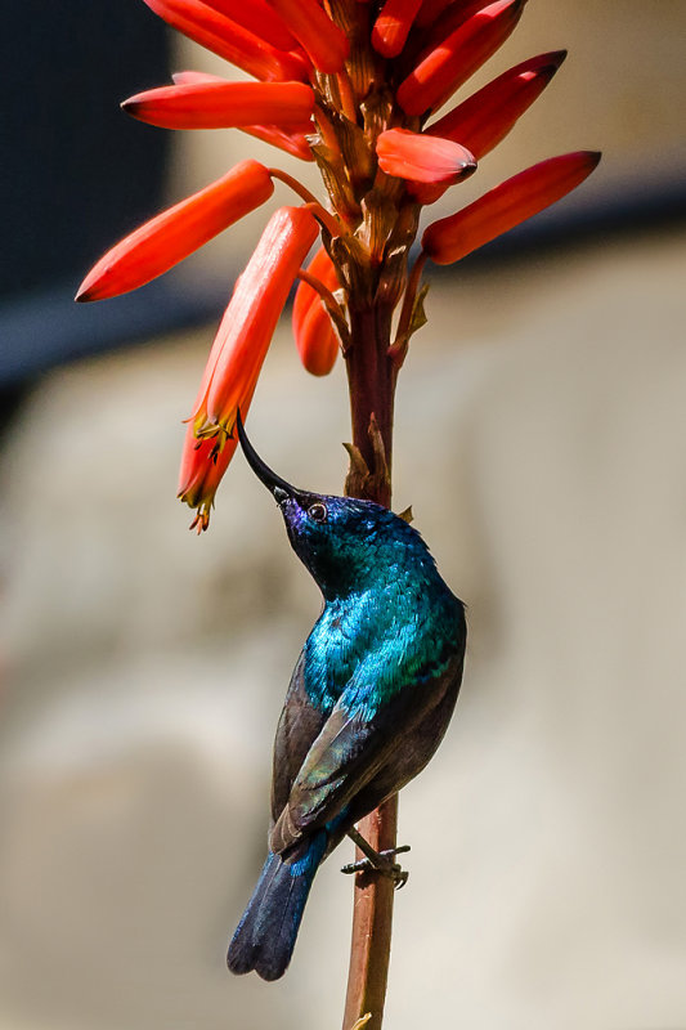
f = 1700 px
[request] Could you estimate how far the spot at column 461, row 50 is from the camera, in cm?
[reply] 30.4 cm
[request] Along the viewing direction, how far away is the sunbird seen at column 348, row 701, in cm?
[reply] 30.4 cm
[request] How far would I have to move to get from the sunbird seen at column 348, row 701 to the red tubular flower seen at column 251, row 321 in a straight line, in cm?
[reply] 7.0 cm
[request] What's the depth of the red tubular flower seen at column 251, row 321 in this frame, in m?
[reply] 0.301 m
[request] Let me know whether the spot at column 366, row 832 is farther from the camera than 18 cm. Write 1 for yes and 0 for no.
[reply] 1
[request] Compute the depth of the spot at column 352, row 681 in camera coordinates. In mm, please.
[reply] 305 mm
